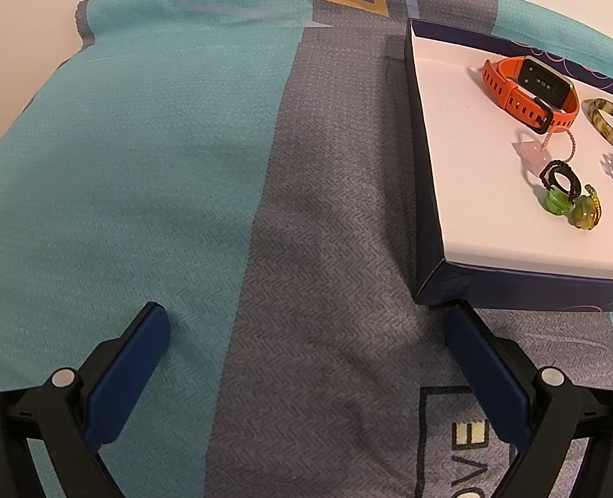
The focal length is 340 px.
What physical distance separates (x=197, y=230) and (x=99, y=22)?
315mm

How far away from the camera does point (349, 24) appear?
248mm

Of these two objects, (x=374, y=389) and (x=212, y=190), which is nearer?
(x=374, y=389)

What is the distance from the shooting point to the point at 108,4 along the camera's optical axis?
0.236 m

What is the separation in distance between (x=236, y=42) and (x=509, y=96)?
0.657 feet

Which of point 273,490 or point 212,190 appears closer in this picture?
point 273,490

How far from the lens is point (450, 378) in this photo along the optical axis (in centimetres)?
10.2

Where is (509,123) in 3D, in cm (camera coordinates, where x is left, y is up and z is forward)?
(-12.1, 7.1, 16.4)

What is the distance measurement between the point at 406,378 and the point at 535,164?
5.15 inches

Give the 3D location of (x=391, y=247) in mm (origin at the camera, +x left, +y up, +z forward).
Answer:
(-32, 0, 127)

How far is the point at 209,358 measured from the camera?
10.8 cm

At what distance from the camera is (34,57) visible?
31.2 centimetres

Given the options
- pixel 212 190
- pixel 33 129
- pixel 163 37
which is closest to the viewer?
pixel 212 190

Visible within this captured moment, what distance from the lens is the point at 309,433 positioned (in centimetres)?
9.5

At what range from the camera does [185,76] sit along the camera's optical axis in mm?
196

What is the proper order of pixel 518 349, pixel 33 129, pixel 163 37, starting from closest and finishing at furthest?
pixel 518 349 < pixel 33 129 < pixel 163 37

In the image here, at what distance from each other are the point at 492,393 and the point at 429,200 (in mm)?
70

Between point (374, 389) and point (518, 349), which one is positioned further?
point (374, 389)

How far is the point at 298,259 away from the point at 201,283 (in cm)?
3.8

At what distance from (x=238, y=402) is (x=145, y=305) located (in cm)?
4.6

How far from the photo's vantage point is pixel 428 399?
3.88 inches

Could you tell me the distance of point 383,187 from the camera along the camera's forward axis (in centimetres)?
14.1

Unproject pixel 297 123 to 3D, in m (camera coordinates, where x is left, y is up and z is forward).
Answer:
(0.005, 0.064, 0.163)
